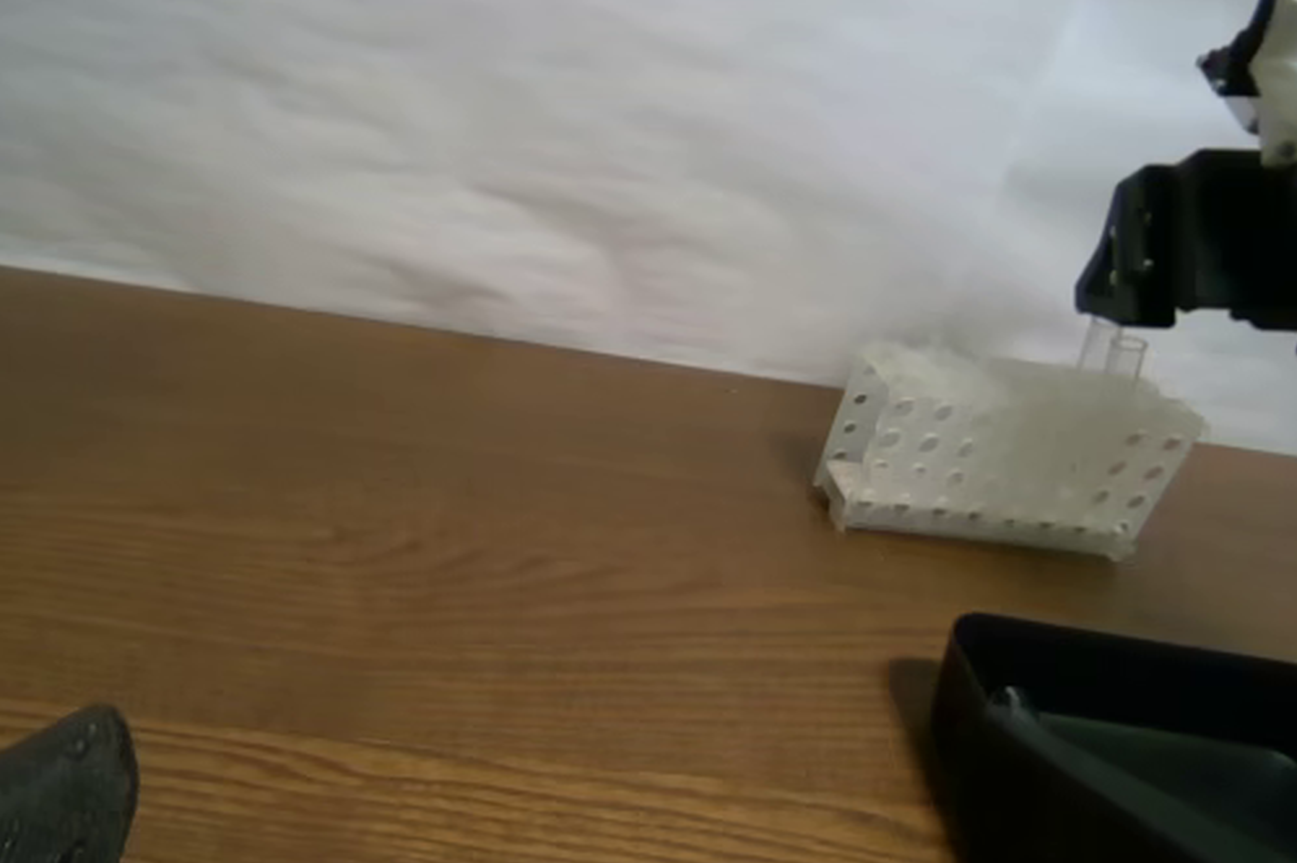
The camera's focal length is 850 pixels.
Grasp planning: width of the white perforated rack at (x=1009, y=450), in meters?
Approximately 0.102 m.
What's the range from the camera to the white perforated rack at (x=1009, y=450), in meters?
Somewhere near 0.458 m.
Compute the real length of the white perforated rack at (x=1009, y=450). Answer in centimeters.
That's around 18.6 cm.
